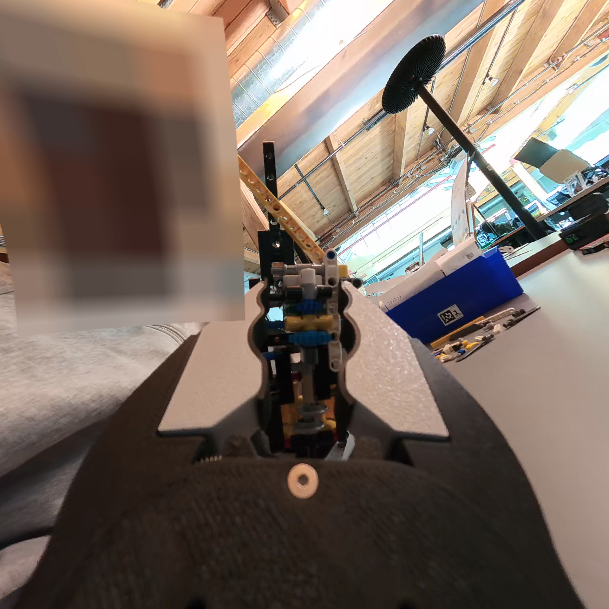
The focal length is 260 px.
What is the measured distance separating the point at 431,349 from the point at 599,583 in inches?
16.98

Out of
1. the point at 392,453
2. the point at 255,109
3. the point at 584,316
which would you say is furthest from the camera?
the point at 255,109

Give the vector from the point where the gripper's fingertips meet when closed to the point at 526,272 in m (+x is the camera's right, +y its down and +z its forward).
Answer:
(0.578, -0.068, 0.513)

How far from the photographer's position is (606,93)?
4.311m

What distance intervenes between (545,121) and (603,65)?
3.077ft

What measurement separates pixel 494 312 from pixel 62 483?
0.614 meters

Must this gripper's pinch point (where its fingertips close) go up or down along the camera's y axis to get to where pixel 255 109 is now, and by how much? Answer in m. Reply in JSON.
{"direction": "up", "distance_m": 1.511}

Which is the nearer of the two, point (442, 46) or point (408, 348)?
point (408, 348)

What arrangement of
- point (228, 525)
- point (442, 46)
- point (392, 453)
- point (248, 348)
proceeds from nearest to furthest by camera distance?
point (228, 525) < point (392, 453) < point (248, 348) < point (442, 46)

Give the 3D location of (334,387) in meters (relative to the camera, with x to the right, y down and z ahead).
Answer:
(0.018, 0.048, 0.148)

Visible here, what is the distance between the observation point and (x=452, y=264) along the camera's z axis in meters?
0.523

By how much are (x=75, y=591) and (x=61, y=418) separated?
0.600ft

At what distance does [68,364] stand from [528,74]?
791.9 centimetres

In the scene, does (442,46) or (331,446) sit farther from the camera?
(442,46)

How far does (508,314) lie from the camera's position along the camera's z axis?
1.354ft

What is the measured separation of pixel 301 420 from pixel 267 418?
0.227ft

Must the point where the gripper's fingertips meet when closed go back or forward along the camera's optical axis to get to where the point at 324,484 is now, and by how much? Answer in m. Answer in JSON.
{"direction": "back", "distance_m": 0.103}

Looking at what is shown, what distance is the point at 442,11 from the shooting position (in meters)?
2.081

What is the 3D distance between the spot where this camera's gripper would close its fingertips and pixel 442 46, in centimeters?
206.7

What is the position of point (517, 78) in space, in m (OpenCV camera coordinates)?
(3.903, -4.130, 4.675)

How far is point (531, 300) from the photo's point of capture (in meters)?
0.418

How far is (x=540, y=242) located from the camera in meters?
0.903

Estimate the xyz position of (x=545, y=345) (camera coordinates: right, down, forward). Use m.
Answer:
(0.241, 0.041, 0.256)

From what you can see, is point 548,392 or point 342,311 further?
point 548,392

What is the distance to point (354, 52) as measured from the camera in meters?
2.220

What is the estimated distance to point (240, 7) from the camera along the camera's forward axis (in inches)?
81.47

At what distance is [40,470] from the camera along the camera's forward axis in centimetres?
16.4
